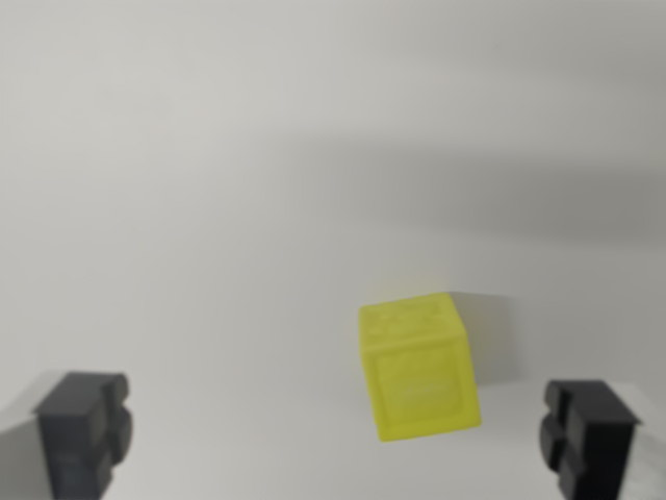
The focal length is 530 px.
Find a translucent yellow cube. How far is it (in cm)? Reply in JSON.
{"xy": [419, 365], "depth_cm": 26.4}
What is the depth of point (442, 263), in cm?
30.3
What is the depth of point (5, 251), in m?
0.307
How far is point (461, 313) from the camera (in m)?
0.311
